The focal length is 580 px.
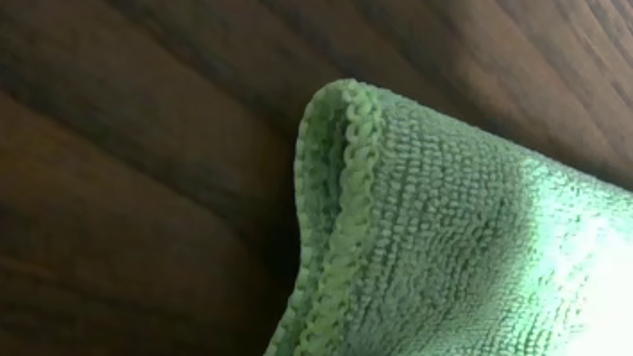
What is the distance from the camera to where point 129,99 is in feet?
0.244

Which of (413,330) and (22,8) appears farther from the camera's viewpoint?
(413,330)

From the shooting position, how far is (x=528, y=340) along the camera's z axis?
11.8cm

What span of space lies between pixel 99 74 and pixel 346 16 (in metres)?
0.038

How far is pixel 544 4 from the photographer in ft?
0.390

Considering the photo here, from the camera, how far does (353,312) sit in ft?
0.293

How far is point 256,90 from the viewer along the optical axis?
8.4 centimetres

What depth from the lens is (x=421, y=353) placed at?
0.331 feet

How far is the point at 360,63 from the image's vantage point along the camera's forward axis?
94mm

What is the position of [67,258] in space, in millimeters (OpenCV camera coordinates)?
(-30, 10, 72)

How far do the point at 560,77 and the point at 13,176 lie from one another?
0.107 m

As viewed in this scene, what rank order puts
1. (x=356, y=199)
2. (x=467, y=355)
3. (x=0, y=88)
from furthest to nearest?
(x=467, y=355), (x=356, y=199), (x=0, y=88)

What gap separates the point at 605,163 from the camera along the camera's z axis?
0.141 metres

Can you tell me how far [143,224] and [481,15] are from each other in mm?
72

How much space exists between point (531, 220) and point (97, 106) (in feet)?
0.263

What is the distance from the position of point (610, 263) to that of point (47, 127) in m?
0.117

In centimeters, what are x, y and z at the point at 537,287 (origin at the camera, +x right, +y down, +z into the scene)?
(4.5, 2.2, 11.5)

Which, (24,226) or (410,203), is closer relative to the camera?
(24,226)

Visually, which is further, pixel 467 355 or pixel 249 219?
pixel 467 355

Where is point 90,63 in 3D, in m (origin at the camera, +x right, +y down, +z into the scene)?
(-0.027, -0.014, 0.071)

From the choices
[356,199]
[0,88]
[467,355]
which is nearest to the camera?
[0,88]

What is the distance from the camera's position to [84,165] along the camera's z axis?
72 mm
